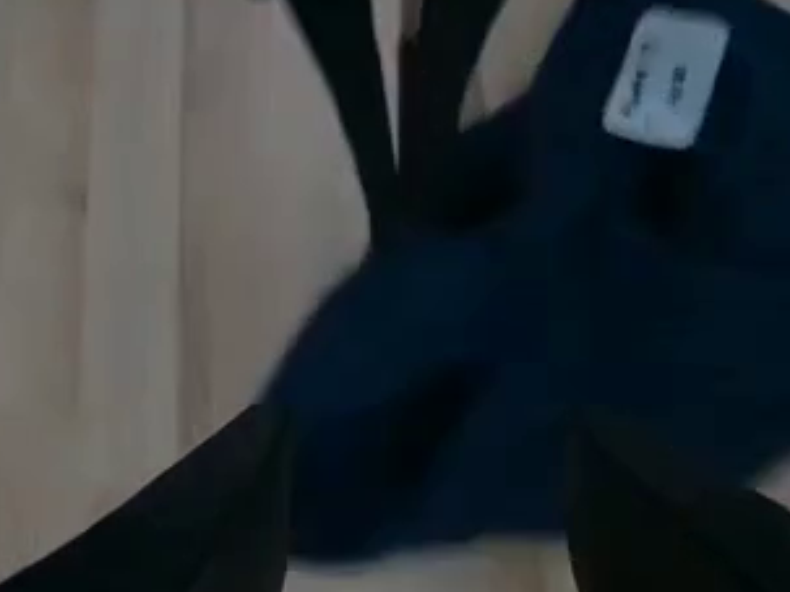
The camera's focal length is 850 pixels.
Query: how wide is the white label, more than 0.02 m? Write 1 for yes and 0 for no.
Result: 1
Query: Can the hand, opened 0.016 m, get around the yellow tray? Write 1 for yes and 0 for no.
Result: I don't see any yellow tray in this image.
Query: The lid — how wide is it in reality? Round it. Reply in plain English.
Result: I can't find the lid in this picture.
